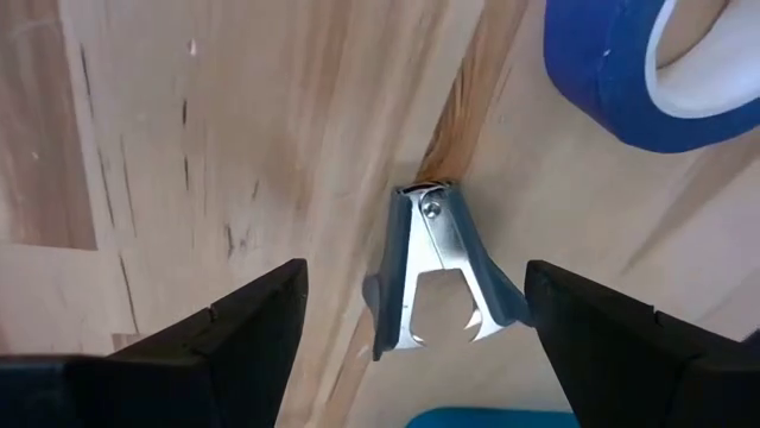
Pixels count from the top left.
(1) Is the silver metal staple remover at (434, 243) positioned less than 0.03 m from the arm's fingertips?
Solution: Yes
